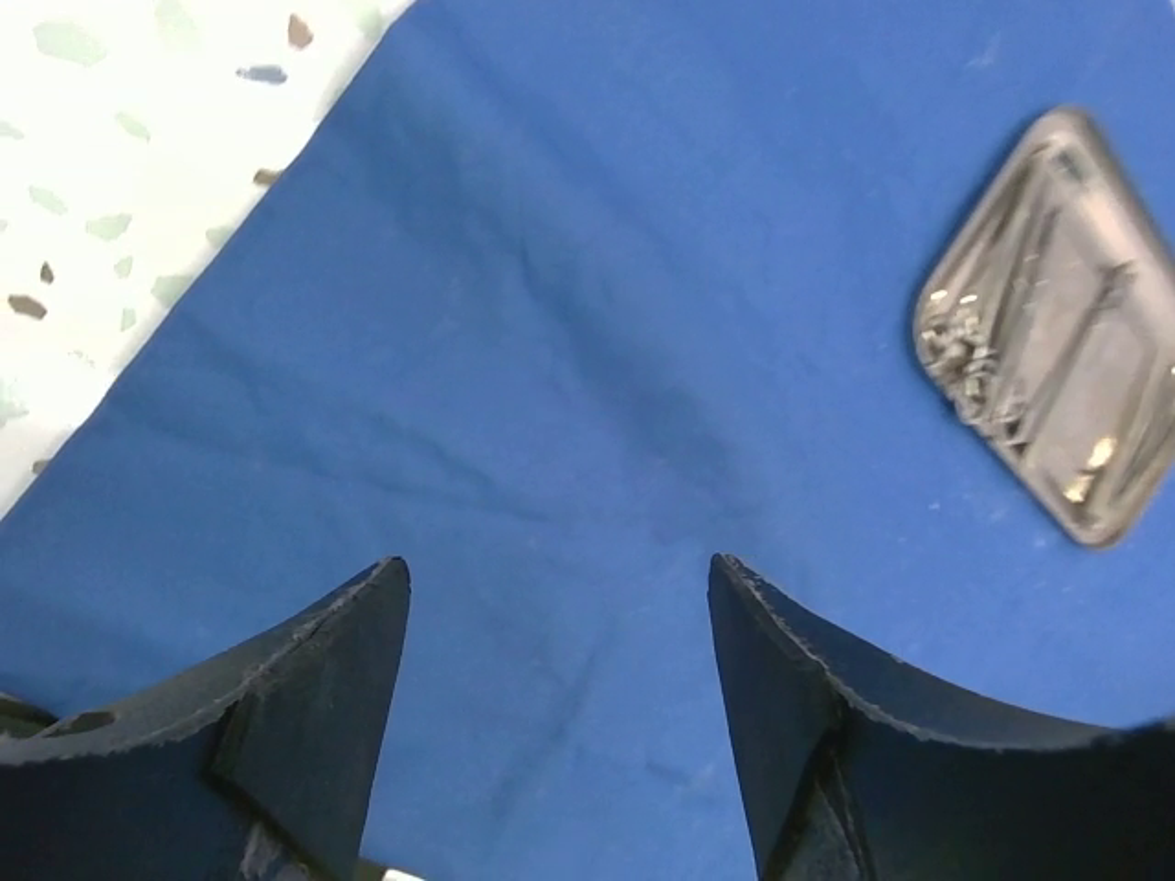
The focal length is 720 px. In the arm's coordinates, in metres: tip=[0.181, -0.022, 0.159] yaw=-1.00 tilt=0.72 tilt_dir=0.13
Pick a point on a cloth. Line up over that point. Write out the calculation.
Cloth: at (553, 334)
Spot straight below the gripper: (438, 434)
Offset right in the image ≈ 0.048 m
Offset up in the image ≈ 0.039 m
Image right, in the arm's axes = (cos(yaw), sin(yaw)) = (cos(-1.00), sin(-1.00)) = (0.540, -0.841)
Image up, in the arm's axes = (-sin(yaw), cos(yaw)) = (0.841, 0.540)
Move = offset right × image right + offset up × image up = 0.048 × (0.540, -0.841) + 0.039 × (0.841, 0.540) = (0.059, -0.019) m
Target = tip + move = (0.181, -0.022) + (0.059, -0.019) = (0.240, -0.041) m
Distance to move = √(0.059² + (-0.019)²) = 0.062 m
Lined up to begin with (within 0.02 m)? 0.062 ≥ 0.02, so no
